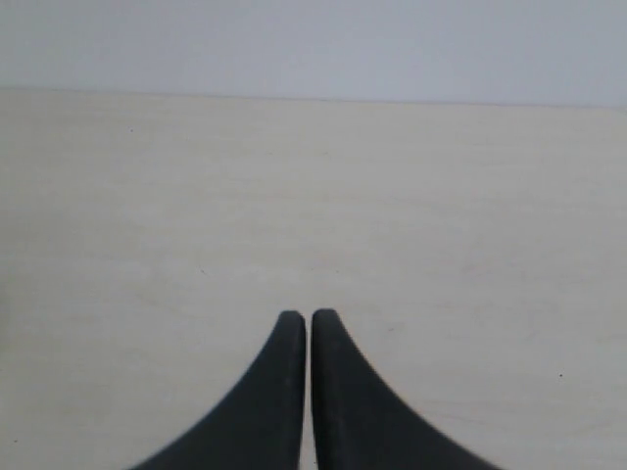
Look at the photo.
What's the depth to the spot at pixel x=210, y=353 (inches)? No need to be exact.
Approximately 12 inches.
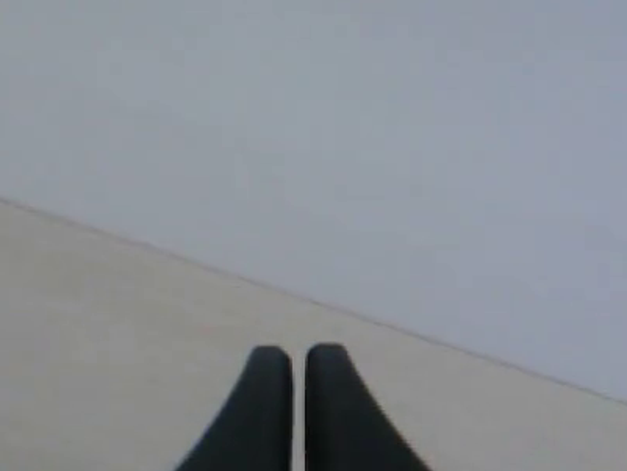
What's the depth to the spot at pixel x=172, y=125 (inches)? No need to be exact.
Approximately 30 inches.
